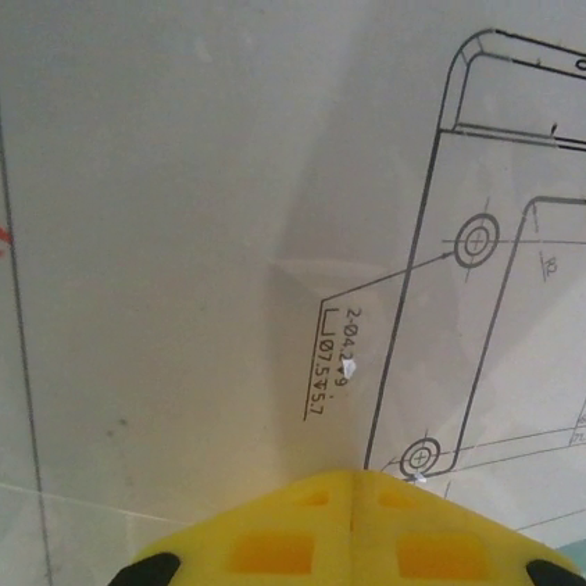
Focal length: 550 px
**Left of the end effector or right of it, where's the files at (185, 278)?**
left

